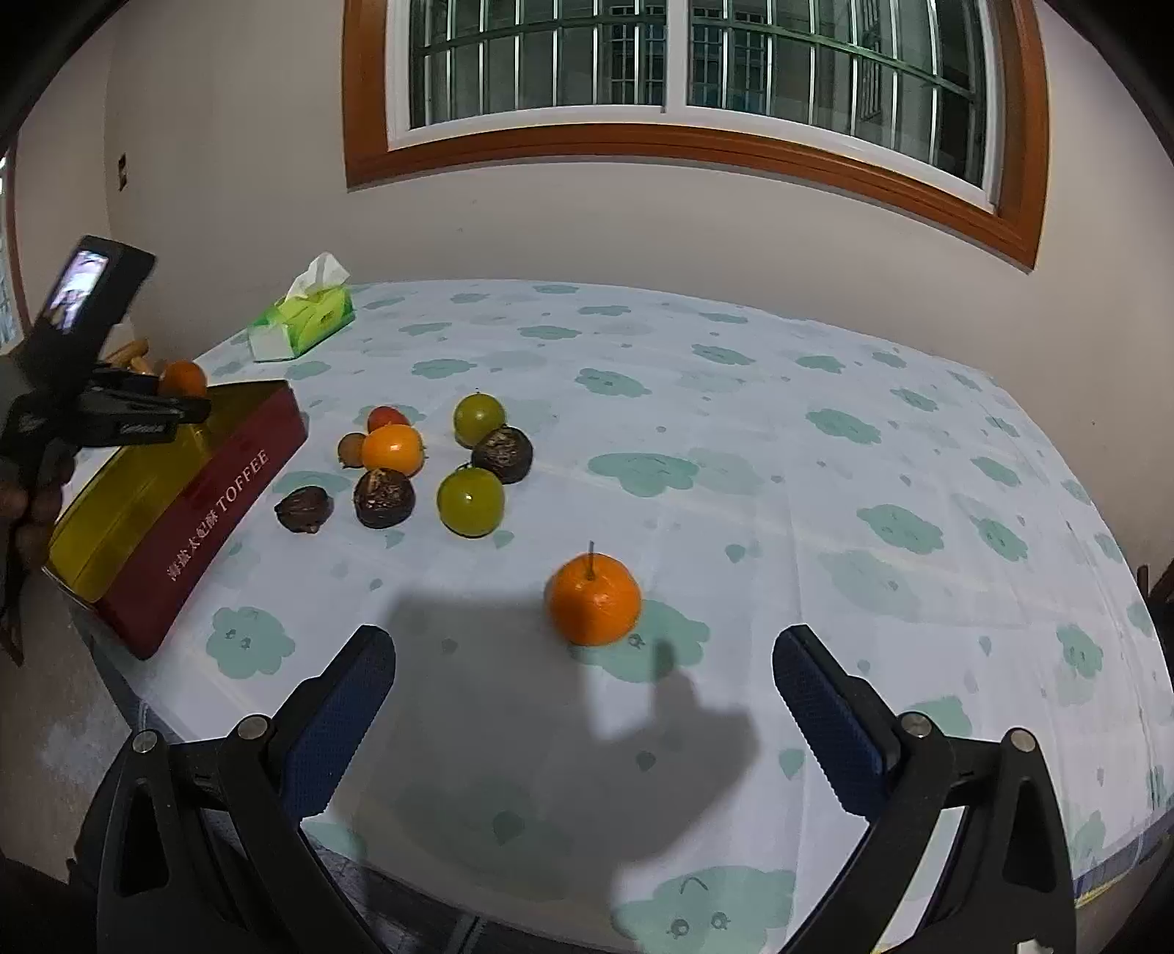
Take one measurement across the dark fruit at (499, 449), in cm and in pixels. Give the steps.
Actual span ≈ 3.4 cm
Opposite edges: (482, 439), (530, 468)
Span in pixels = √((530 − 482)² + (468 − 439)²) = 56 px
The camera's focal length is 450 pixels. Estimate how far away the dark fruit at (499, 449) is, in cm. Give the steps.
Distance from the camera = focal length × actual span / span in pixels = 450 × 3.4 / 56 = 27.3 cm
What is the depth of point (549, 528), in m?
0.247
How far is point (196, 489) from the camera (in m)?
0.204
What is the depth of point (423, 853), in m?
0.119
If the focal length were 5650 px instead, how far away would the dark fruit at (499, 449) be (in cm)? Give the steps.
Distance from the camera = focal length × actual span / span in pixels = 5650 × 3.4 / 56 = 343.0 cm
